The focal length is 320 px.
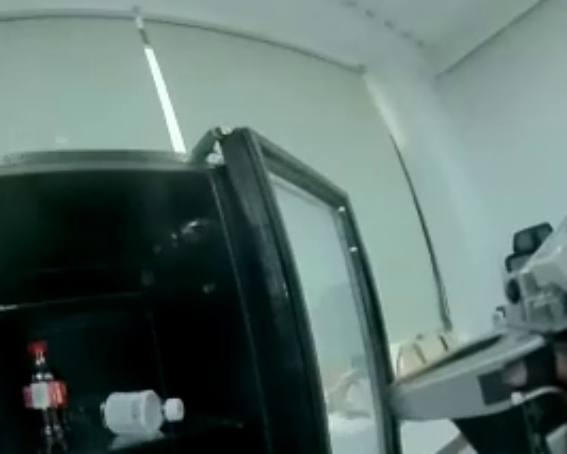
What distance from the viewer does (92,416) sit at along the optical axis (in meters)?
0.37

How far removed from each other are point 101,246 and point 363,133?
2.24 m

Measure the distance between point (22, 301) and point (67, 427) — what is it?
19.5 centimetres

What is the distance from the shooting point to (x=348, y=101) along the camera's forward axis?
2.48m

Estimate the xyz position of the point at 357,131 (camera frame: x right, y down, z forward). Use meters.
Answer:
(0.501, -0.639, 2.366)

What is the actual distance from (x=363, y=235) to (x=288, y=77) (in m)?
1.07

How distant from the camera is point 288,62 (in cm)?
226.0

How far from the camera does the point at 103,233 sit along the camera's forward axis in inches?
16.52

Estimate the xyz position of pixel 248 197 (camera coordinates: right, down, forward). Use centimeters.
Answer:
(-4.4, -3.9, 43.9)

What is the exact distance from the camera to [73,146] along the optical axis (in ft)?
3.71

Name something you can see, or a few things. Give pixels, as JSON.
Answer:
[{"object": "clear bottle", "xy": [137, 410]}]

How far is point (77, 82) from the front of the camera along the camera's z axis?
1.28 metres

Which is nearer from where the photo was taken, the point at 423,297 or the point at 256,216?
the point at 256,216

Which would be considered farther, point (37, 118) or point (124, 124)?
point (124, 124)

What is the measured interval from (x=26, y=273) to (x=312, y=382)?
411 millimetres

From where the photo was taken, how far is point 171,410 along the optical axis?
0.38 meters

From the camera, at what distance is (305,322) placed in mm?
377

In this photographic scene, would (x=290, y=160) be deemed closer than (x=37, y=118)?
Yes
